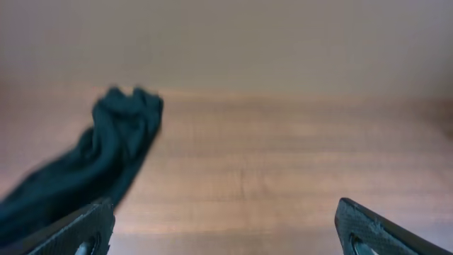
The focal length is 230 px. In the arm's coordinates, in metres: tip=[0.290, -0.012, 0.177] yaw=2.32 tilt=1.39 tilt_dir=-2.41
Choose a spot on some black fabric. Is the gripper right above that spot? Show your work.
Black fabric: at (92, 173)
Going straight down, the gripper lands: below the picture
Offset right in the picture ~ -0.160 m
Offset up in the picture ~ 0.146 m
Picture right, in the arm's axes = (cos(yaw), sin(yaw)) = (cos(2.32), sin(2.32)) = (-0.681, 0.732)
Picture up, in the arm's axes = (-sin(yaw), cos(yaw)) = (-0.732, -0.681)
Move = offset right * picture right + offset up * picture up = -0.160 * (-0.681, 0.732) + 0.146 * (-0.732, -0.681) = (0.002, -0.217) m
Goal = tip + move = (0.290, -0.012) + (0.002, -0.217) = (0.292, -0.229) m
Length of the move = sqrt(0.002**2 + (-0.217)**2) = 0.217 m
Lined up (within 0.02 m)? 0.217 >= 0.02, so no
